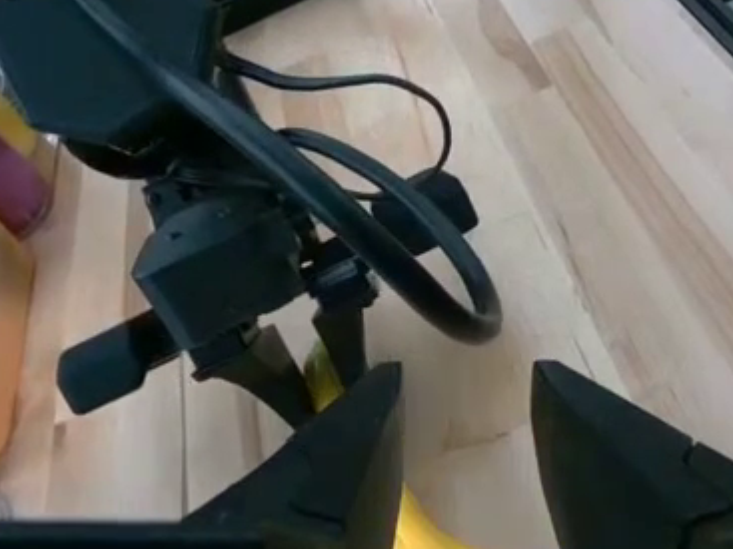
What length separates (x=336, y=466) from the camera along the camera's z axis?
0.226ft

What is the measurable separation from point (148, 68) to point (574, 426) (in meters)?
0.157

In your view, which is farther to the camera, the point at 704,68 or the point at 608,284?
the point at 704,68

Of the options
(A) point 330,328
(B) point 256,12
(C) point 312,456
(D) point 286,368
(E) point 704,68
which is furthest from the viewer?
(B) point 256,12

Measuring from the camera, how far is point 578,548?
0.083 m

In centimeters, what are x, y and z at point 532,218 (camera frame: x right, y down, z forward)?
(9.1, -3.1, 35.0)

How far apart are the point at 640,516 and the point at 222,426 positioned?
308 mm

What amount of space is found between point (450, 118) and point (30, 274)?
0.317 m

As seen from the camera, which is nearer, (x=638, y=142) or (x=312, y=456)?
(x=312, y=456)

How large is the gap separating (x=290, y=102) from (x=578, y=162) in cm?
22.6

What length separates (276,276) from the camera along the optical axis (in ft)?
0.731

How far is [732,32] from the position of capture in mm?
368

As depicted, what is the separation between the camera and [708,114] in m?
0.343

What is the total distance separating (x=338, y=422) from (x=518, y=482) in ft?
0.723

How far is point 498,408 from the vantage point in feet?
0.979

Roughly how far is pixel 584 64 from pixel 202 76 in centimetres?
28.6

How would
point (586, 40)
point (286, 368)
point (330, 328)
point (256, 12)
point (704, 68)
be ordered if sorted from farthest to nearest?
point (256, 12)
point (586, 40)
point (704, 68)
point (286, 368)
point (330, 328)

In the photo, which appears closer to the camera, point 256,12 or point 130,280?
point 130,280

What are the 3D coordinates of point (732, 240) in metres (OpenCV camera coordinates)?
(0.177, -0.016, 0.300)

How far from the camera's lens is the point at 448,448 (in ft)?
0.975

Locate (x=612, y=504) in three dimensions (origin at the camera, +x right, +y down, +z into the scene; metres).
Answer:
(0.029, 0.027, 0.073)

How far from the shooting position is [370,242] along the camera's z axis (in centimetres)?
16.6

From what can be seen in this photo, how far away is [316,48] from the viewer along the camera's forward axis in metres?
0.512
